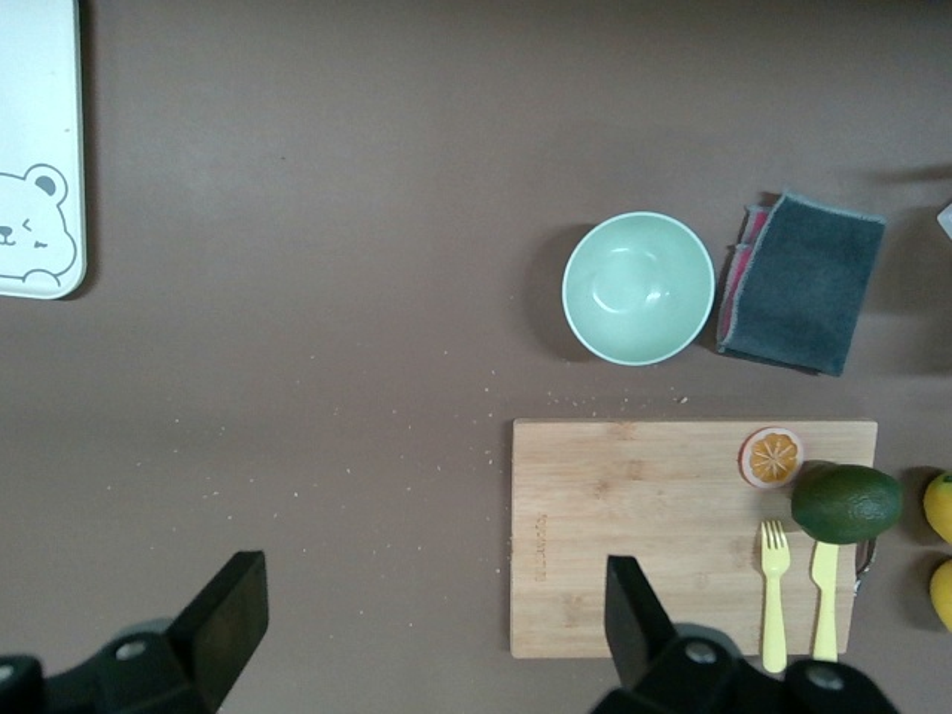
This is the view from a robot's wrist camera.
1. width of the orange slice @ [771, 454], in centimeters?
I'd estimate 5.8 centimeters.
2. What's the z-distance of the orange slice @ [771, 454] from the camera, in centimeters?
Around 51.2 centimeters.
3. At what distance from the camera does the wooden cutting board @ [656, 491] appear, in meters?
0.521 meters.
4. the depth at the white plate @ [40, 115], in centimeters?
Its depth is about 46.7 centimeters.
